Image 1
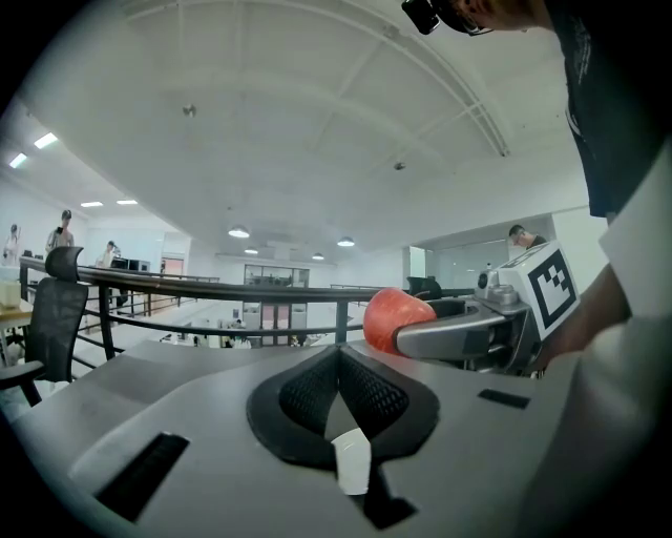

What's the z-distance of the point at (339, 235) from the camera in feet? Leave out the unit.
19.6
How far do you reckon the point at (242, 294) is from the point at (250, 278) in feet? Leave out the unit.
19.8
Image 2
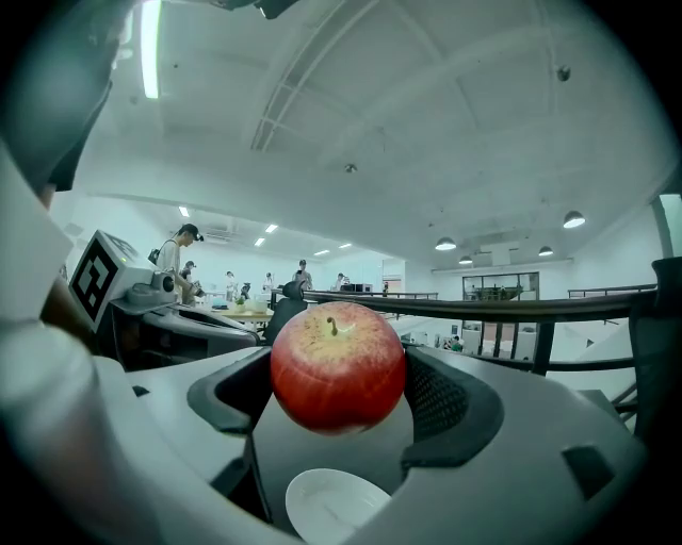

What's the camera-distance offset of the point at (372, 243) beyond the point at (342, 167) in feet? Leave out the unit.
3.4
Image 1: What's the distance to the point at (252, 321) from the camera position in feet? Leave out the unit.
24.5
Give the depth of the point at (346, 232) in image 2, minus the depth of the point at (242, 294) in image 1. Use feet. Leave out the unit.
9.9
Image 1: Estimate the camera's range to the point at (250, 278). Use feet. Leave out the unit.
19.3
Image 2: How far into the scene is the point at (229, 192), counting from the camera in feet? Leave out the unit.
7.3
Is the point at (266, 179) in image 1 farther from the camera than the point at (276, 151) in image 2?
yep
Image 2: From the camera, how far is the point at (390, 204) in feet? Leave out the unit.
14.2
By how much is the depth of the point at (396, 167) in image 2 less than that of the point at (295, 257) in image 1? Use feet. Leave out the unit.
10.2
